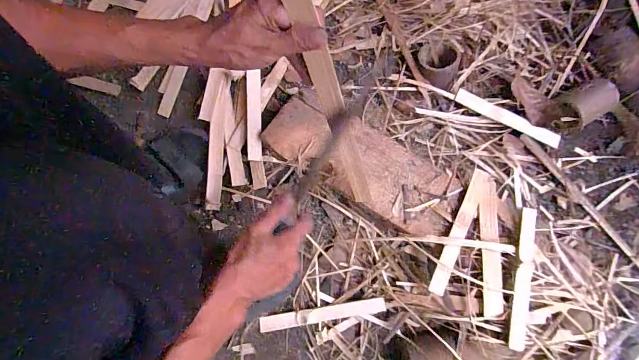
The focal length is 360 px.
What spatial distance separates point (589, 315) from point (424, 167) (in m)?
0.33

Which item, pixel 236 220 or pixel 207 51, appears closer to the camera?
pixel 207 51

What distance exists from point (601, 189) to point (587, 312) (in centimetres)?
23.4

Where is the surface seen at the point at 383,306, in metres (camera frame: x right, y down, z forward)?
(0.102, 0.202, 0.569)

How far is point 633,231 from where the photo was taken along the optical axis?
620 mm

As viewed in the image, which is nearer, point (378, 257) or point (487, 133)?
point (378, 257)

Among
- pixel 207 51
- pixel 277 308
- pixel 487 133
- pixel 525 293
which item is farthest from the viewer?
pixel 487 133

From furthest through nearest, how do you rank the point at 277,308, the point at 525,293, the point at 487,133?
the point at 487,133 → the point at 277,308 → the point at 525,293

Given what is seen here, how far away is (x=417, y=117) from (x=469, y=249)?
0.24 metres

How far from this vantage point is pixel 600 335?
538 mm

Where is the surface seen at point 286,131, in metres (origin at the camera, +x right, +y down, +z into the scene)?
(-0.056, -0.081, 0.597)

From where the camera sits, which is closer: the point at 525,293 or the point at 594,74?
the point at 525,293

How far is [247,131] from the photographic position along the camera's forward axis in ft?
1.98

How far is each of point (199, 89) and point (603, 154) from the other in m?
0.74

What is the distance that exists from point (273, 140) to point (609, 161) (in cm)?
60.3

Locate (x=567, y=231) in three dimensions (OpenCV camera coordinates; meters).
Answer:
(0.424, 0.087, 0.607)

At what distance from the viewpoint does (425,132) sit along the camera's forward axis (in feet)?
2.12

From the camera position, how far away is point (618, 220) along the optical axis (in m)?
0.63

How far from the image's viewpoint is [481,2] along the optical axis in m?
0.62

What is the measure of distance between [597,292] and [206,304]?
0.58 meters

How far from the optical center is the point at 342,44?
26.63 inches

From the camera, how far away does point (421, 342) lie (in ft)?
1.77

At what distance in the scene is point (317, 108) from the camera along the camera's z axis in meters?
0.60
